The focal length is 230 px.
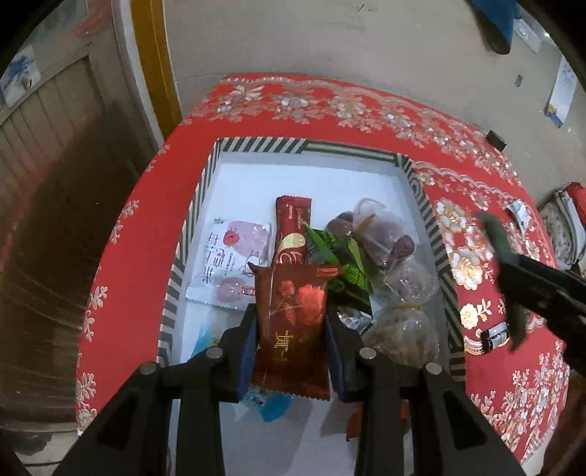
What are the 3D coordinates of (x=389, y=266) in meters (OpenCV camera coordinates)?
(0.071, 0.010, 0.149)

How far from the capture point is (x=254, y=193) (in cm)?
22.3

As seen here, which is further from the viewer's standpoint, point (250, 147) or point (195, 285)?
point (250, 147)

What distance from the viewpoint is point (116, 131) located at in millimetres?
333

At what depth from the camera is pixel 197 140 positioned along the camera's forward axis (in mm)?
269

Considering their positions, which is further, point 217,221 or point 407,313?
point 217,221

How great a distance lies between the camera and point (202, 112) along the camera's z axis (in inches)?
12.26

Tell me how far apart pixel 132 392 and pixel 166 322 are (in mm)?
86

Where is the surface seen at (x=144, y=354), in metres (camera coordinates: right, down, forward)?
(-0.120, 0.085, 0.144)

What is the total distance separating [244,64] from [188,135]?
0.330 meters

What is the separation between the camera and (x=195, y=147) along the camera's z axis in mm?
262

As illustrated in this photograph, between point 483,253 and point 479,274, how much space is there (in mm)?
39

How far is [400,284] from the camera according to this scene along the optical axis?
151 millimetres

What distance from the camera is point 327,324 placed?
10.1 cm

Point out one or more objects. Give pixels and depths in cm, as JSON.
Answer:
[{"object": "green wrapper", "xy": [339, 256], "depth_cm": 14.5}, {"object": "blue wrapper", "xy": [271, 403], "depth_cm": 12.1}, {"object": "tray", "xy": [311, 148], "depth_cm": 22.8}, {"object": "dark red packet", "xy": [291, 322], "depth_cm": 10.3}, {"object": "white-and-pink pouch", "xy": [231, 260], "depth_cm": 16.7}, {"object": "long red bar", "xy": [292, 229], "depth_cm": 18.7}]

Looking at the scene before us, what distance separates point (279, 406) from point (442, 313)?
15.3 centimetres

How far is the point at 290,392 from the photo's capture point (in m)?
0.100

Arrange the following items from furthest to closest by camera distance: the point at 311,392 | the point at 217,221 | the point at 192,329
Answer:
1. the point at 217,221
2. the point at 192,329
3. the point at 311,392
